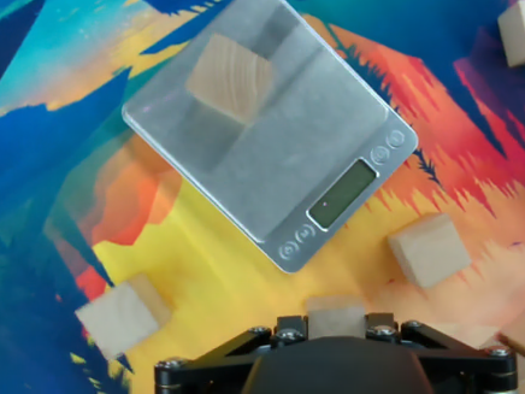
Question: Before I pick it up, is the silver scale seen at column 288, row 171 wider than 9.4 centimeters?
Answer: Yes.

